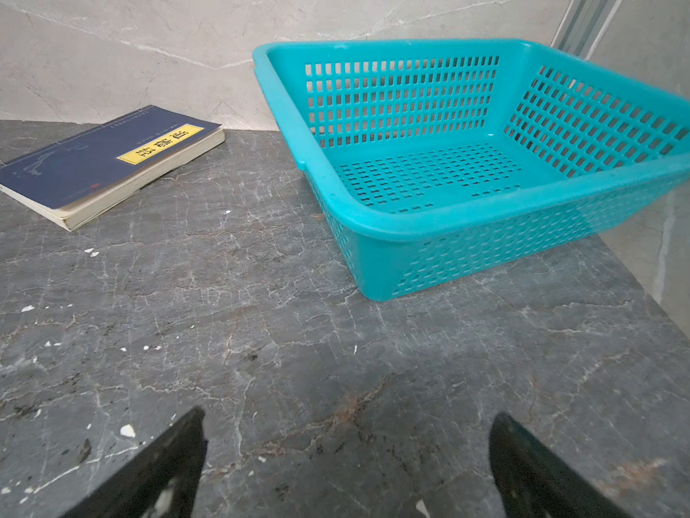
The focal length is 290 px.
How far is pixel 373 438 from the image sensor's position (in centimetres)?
16.5

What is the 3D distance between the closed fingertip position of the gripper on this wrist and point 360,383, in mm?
94

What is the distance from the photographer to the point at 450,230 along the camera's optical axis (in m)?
0.14

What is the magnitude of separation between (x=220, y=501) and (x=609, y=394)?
243 millimetres

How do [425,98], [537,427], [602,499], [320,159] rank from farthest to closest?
[425,98]
[537,427]
[320,159]
[602,499]

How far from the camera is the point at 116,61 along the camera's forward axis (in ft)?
1.18

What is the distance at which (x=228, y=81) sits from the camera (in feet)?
1.25

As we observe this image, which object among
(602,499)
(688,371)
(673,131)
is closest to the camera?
(602,499)

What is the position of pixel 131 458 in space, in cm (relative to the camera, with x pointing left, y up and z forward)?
(11.2, -9.8, 15.3)

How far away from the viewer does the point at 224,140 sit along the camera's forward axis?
1.197 feet

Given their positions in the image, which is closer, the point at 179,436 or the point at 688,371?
the point at 179,436

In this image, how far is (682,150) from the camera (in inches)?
9.79

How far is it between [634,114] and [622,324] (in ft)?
0.65

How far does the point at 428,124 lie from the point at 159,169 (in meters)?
0.31

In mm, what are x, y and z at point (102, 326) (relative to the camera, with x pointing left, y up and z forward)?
(163, -43, 199)

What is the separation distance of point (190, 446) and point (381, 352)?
135 millimetres

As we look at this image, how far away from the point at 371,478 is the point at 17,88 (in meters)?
0.57

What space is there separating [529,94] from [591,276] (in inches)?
9.19

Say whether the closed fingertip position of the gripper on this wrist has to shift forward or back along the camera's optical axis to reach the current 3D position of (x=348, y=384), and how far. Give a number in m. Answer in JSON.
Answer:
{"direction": "forward", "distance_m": 0.089}

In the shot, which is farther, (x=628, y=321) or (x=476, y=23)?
(x=476, y=23)

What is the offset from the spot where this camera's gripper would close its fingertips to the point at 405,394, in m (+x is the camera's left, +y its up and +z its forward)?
(-0.038, -0.029, 0.087)

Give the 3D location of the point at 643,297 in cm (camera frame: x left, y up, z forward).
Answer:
(-25.6, -3.1, 24.4)

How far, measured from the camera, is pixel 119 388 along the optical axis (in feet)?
0.57

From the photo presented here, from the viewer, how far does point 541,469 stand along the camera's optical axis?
2.74 inches

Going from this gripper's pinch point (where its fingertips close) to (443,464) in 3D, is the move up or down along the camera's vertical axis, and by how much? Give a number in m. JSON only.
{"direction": "down", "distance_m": 0.056}

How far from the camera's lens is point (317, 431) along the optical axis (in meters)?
0.17
